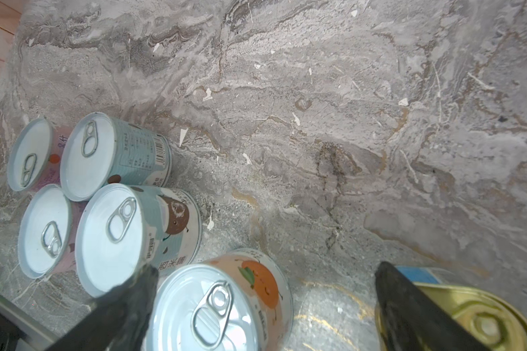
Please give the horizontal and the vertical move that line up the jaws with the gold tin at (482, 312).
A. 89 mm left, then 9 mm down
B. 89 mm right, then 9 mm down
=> B.
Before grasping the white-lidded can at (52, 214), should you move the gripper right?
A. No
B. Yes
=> A.
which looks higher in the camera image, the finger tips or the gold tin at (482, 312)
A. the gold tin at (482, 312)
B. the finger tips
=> B.
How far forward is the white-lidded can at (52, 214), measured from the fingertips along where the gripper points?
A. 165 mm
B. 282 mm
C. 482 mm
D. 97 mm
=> D.
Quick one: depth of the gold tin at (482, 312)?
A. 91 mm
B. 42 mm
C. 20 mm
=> A.
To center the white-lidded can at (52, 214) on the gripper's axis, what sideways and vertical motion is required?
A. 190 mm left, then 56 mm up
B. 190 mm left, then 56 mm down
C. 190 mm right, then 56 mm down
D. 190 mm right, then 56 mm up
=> B.
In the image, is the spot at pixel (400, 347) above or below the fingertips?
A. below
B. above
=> A.
